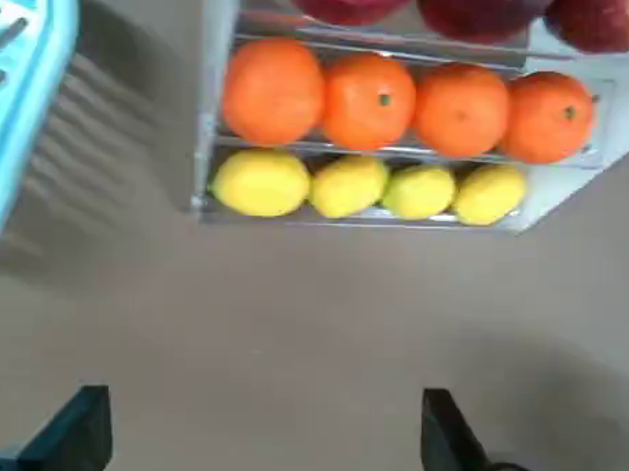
<question>I need the depth offset of the surface at <563, 232> relative to the surface at <121, 169>, please.
A) 14.9 cm
B) 70.2 cm
C) 32.3 cm</question>
<answer>A</answer>
<question>Can you measure the surface at <412, 213> to the surface at <121, 169>?
A) 17.4 cm
B) 11.0 cm
C) 27.7 cm</question>
<answer>C</answer>
<question>Say which is more distant from the camera: the surface at <302, 44> or the surface at <92, 319>.
A) the surface at <92, 319>
B) the surface at <302, 44></question>
<answer>A</answer>
<question>Estimate the distance from the camera to the surface at <78, 213>.
A) 48.1 cm
B) 32.5 cm</question>
<answer>A</answer>
